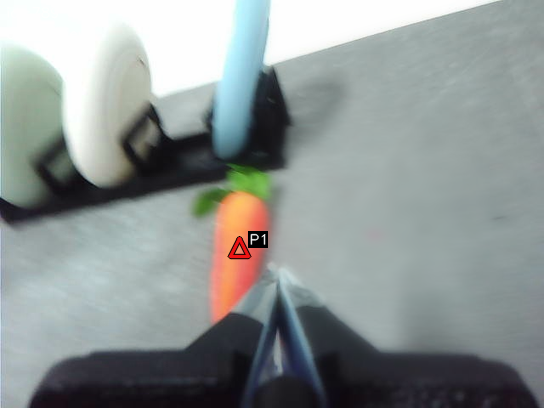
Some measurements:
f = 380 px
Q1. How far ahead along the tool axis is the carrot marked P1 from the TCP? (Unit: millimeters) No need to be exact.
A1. 155

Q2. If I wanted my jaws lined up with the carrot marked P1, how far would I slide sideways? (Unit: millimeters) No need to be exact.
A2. left 31

